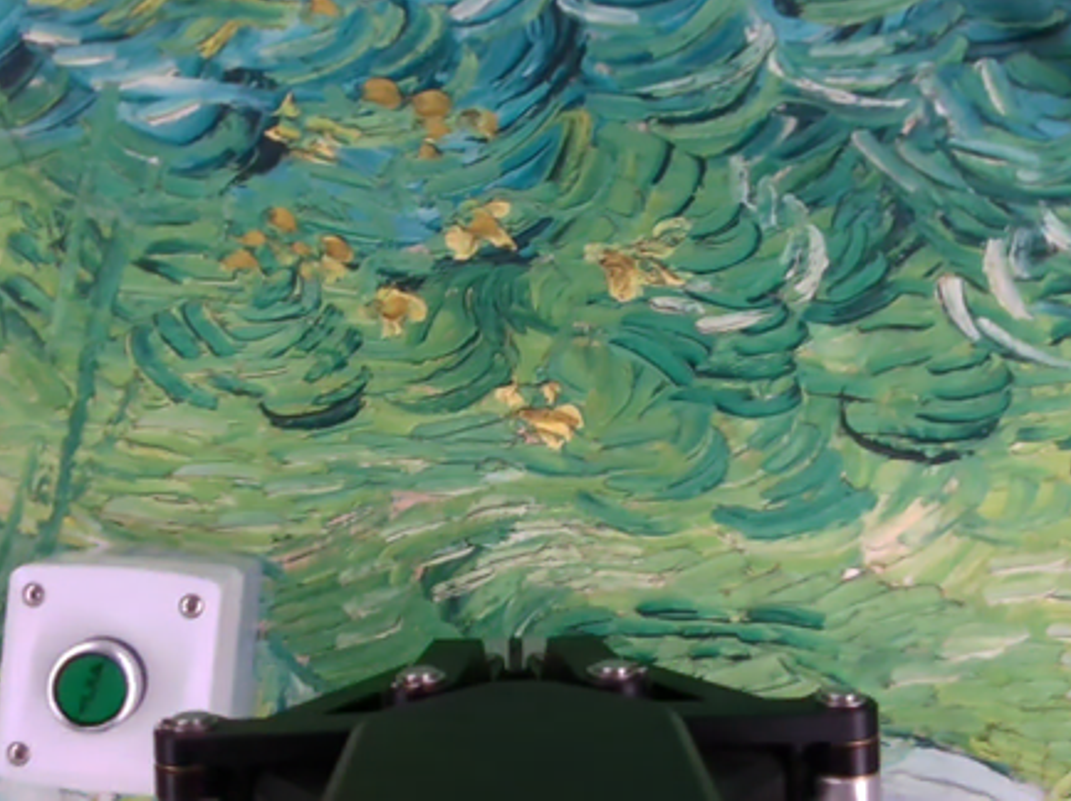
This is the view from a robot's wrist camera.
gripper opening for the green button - 2 centimeters
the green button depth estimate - 36 centimeters
